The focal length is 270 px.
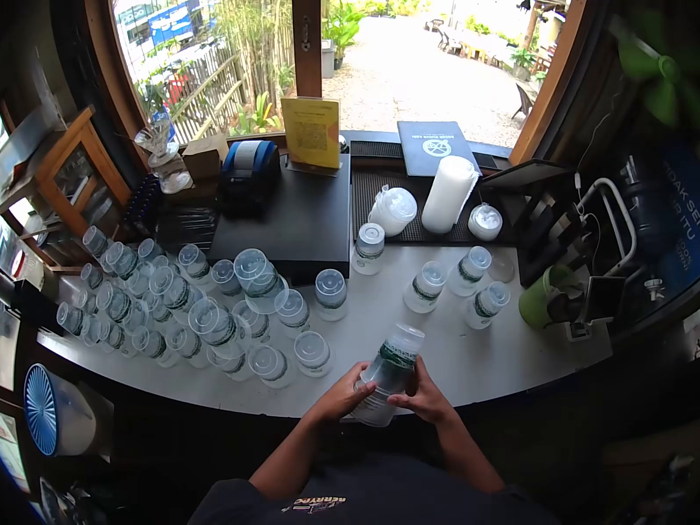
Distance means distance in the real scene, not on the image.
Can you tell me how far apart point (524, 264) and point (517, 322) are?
0.603 ft

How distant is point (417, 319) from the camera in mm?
609

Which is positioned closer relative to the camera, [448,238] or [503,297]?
[503,297]

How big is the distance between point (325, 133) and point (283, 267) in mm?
350

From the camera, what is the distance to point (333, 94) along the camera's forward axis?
3.205 meters

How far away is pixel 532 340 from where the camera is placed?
0.570m

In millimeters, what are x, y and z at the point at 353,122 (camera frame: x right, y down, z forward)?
(34, -1685, 2949)

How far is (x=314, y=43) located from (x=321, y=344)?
2.358 feet

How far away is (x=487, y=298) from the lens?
1.716 ft

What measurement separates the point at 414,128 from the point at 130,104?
1.053 metres

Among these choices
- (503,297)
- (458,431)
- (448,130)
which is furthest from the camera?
(448,130)

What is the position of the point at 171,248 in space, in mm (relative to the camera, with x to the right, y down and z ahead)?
(-534, -38, 676)

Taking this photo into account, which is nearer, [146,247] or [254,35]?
[146,247]

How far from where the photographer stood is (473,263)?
1.832 feet

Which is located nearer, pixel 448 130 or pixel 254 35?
pixel 448 130

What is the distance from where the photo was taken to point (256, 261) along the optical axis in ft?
1.365

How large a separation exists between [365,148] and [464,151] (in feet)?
1.097

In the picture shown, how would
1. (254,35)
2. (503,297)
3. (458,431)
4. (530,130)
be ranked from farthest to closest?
(254,35) > (530,130) > (503,297) > (458,431)

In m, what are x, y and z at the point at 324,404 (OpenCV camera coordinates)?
(-0.044, 0.240, 0.409)

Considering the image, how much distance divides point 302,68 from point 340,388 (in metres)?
0.782

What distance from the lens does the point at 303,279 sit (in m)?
0.631

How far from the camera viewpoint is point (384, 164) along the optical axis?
2.735ft

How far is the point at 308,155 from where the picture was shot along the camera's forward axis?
0.688 meters
